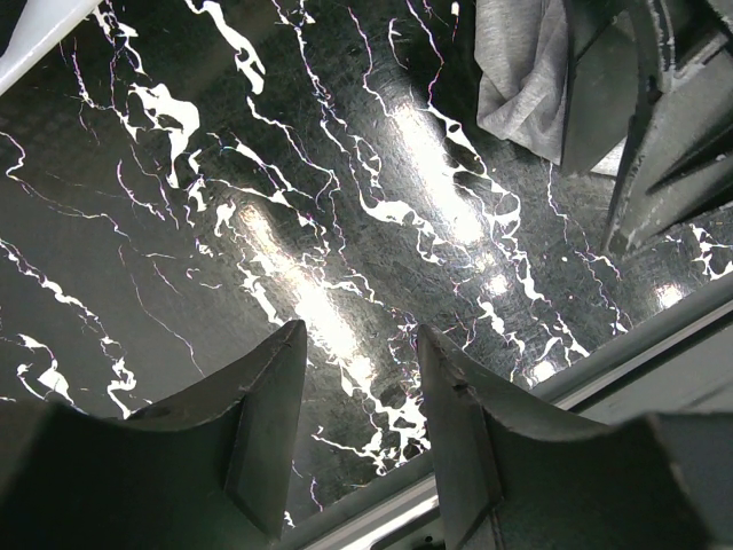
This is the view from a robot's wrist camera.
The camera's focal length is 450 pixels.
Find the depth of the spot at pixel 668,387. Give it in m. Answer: 0.355 meters.
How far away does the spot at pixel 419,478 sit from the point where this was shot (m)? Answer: 0.354 meters.
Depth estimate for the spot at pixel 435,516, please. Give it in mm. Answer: 358 millimeters.
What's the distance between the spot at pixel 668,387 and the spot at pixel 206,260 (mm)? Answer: 365 millimeters.
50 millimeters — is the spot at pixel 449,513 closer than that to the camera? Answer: No.
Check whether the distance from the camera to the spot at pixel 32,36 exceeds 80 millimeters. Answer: Yes.
